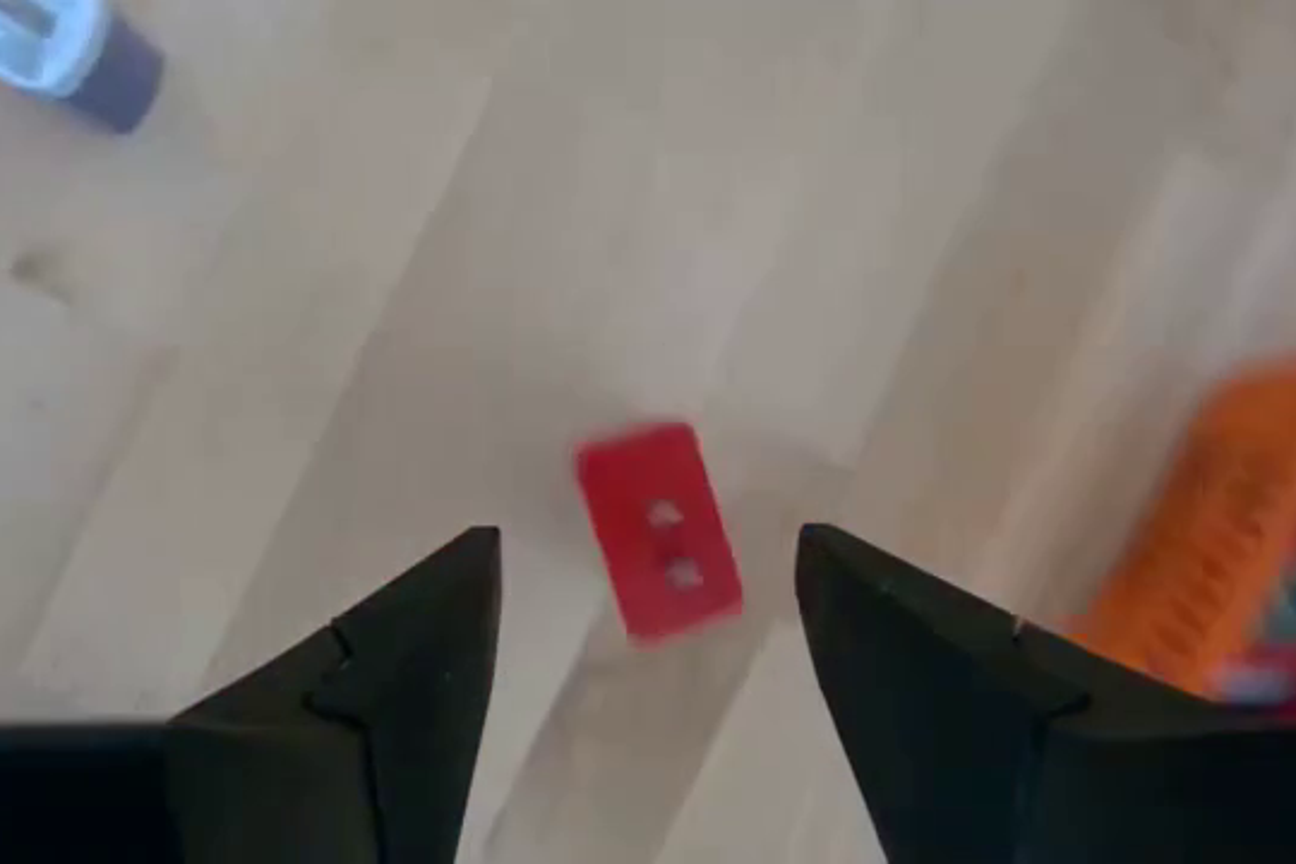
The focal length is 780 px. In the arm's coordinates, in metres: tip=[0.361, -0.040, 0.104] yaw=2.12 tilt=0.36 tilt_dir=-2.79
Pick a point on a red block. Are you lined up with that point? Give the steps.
Red block: pixel (644, 481)
Spot straight below the gripper: (614, 510)
Gap right in the picture ≈ 0.007 m
Gap up in the picture ≈ 0.005 m
Picture right, in the arm's axes = (cos(yaw), sin(yaw)) = (cos(2.12), sin(2.12)) = (-0.522, 0.853)
Picture up, in the arm's axes = (-sin(yaw), cos(yaw)) = (-0.853, -0.522)
Move = gap right · picture right + gap up · picture up = 0.007 · (-0.522, 0.853) + 0.005 · (-0.853, -0.522) = (-0.008, 0.003) m
New position = tip + move = (0.361, -0.040) + (-0.008, 0.003) = (0.353, -0.037) m
Length of the move = √((-0.008)² + 0.003²) = 0.009 m
Lined up (within 0.02 m)? 0.009 < 0.02, so yes
